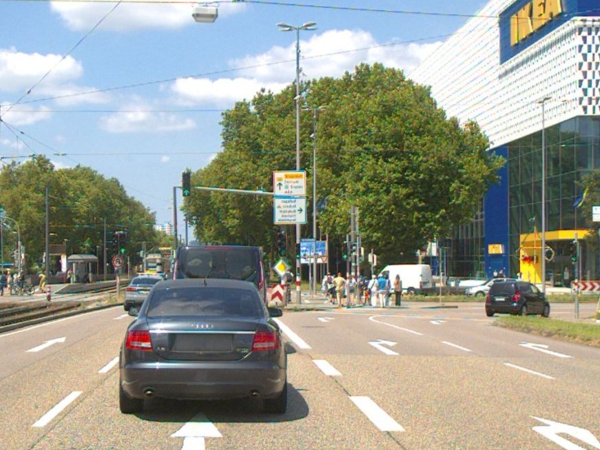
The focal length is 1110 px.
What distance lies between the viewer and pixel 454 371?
1786cm

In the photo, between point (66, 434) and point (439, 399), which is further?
point (439, 399)

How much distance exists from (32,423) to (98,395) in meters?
2.61

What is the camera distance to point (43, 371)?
17.1m

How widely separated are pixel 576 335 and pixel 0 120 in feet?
68.9

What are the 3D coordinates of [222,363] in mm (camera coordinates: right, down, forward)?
(-795, 1347, 11313)

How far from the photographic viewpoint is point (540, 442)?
34.0 feet

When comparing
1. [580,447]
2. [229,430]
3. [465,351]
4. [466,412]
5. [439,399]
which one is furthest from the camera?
[465,351]

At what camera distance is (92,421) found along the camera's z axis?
11309 millimetres

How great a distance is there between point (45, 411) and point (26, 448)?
2442 mm

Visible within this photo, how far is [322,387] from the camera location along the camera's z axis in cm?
1502

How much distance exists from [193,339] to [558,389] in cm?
616

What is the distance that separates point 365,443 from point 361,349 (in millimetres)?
12955

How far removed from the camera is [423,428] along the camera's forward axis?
36.4ft

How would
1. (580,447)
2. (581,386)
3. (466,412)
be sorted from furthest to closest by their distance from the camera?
(581,386), (466,412), (580,447)

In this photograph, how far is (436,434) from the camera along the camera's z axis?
35.4 ft

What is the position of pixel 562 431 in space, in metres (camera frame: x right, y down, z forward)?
(2.61, 1.96, 11.17)

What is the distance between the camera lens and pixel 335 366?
18.4m

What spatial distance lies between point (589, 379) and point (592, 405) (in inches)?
146

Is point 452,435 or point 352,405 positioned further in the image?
point 352,405

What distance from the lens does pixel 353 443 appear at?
10.1 m

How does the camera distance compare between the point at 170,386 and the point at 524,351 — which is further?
the point at 524,351

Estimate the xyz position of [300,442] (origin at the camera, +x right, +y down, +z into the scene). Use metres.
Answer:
(0.00, 1.90, 10.11)
